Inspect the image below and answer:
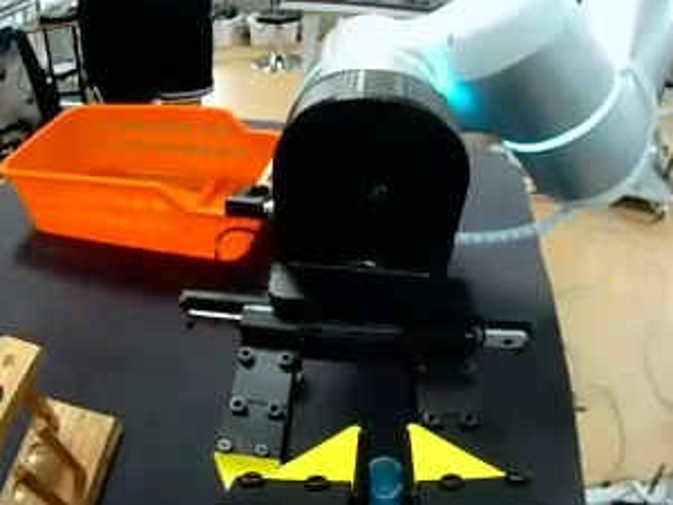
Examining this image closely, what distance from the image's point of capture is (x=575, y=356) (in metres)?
1.287

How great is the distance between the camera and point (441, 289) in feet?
0.612

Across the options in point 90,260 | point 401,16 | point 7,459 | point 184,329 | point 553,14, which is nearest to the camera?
point 553,14

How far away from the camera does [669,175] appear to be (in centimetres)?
196.7

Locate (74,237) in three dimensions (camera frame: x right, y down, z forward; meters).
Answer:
(-0.281, -0.015, 0.454)

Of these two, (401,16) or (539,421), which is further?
(401,16)

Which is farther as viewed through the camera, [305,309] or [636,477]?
[636,477]

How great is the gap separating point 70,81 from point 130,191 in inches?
95.06

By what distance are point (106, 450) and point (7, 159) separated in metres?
0.334

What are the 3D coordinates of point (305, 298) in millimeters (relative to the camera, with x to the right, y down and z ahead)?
(-12, 17, 179)

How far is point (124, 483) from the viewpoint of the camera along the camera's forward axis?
26.7 cm

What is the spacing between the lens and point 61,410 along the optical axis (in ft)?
0.948

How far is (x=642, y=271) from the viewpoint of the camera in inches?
61.98

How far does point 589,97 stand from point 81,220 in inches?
17.70

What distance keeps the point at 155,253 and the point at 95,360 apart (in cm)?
13.2

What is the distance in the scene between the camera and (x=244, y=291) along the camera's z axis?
40.5 centimetres

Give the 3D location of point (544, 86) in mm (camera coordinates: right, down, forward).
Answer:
(117, -96, 241)

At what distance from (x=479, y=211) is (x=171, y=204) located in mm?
322

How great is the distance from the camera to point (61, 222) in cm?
43.9

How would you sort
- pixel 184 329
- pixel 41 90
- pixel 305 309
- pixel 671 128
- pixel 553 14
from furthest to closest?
pixel 671 128 > pixel 41 90 > pixel 184 329 > pixel 553 14 > pixel 305 309

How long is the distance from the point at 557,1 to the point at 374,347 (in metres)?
0.217

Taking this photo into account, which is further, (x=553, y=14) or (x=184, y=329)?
(x=184, y=329)

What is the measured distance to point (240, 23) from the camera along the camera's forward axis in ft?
10.897
